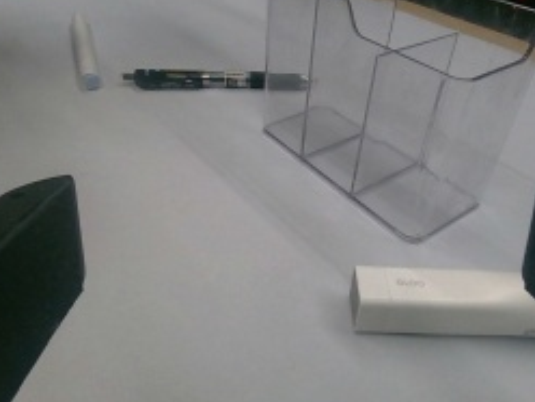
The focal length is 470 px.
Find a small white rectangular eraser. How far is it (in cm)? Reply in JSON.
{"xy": [447, 301], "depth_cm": 17.3}
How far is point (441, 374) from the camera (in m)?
0.170
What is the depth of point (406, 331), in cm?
18.0
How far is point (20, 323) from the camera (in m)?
0.070
